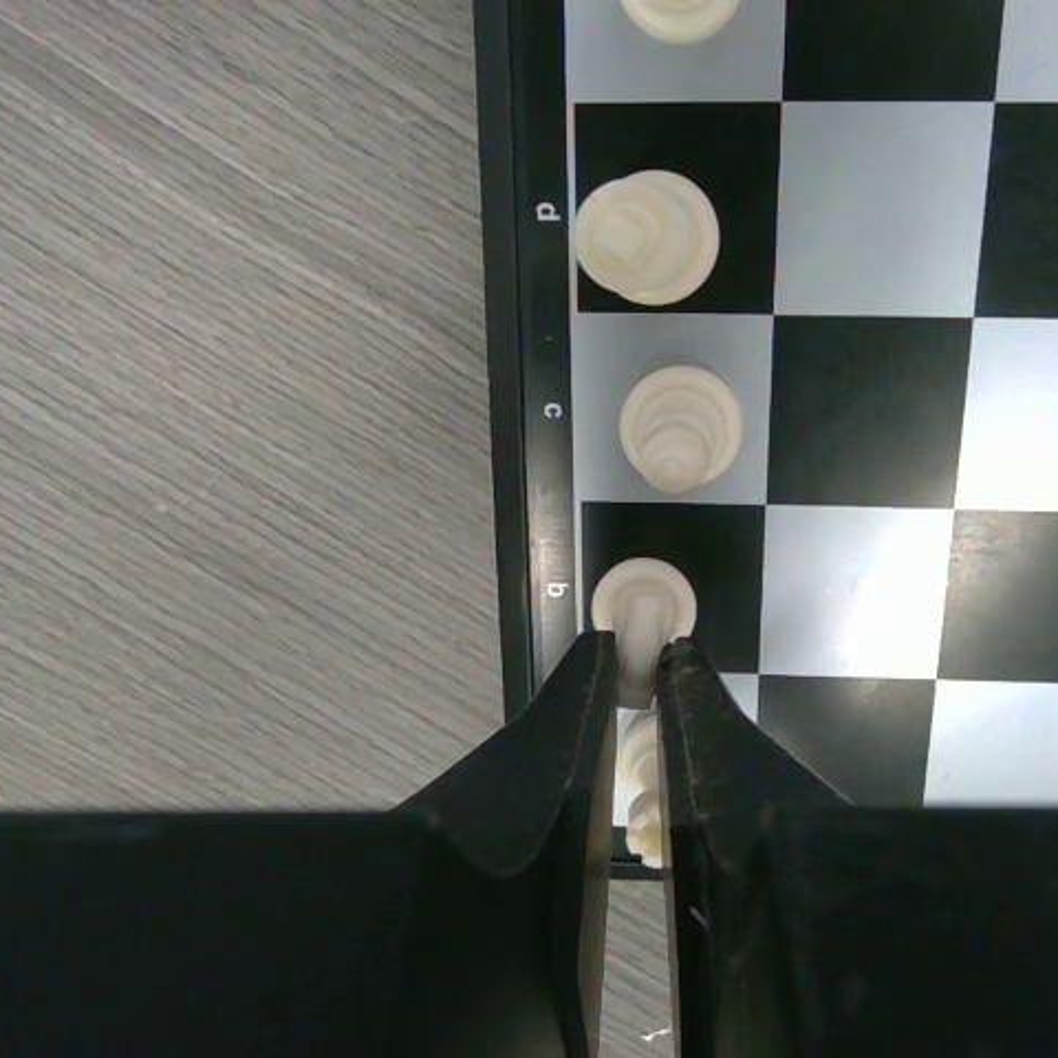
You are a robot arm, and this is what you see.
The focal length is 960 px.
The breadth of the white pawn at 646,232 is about 2.1 centimetres.
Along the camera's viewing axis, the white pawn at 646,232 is 13.5 centimetres out.
